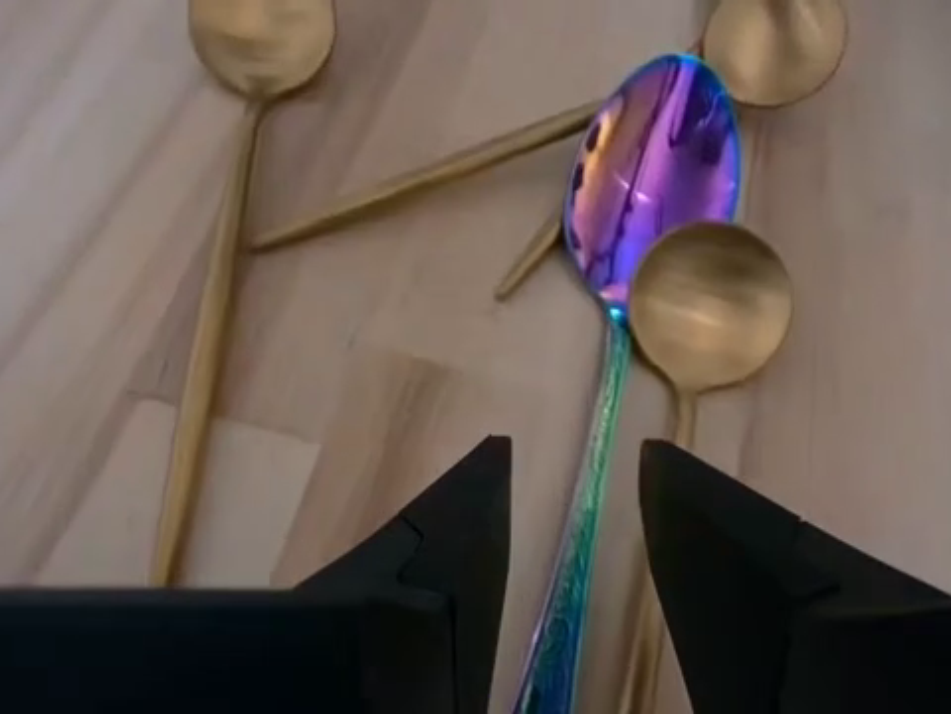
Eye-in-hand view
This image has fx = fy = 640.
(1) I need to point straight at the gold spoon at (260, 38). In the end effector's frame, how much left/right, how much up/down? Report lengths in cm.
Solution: 8.5 left, 8.0 up
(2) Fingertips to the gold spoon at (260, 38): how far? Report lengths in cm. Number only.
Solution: 15.5
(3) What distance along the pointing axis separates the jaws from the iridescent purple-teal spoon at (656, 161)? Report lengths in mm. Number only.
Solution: 71
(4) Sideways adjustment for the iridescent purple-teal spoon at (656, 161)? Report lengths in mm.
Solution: 22 right
